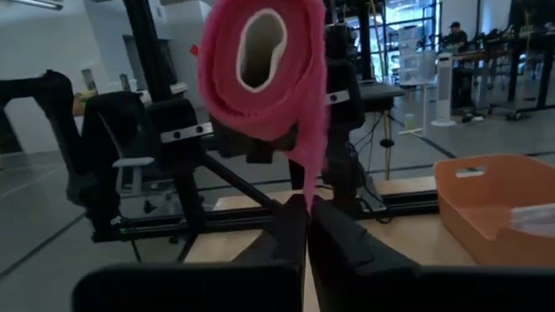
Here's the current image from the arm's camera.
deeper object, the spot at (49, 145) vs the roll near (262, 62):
the spot at (49, 145)
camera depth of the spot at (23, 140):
14.6 feet
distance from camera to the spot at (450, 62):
11.6 feet
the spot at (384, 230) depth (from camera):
2.0 feet
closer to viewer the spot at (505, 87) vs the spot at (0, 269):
the spot at (0, 269)
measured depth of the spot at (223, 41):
0.3 feet
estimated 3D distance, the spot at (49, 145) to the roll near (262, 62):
18.8 feet
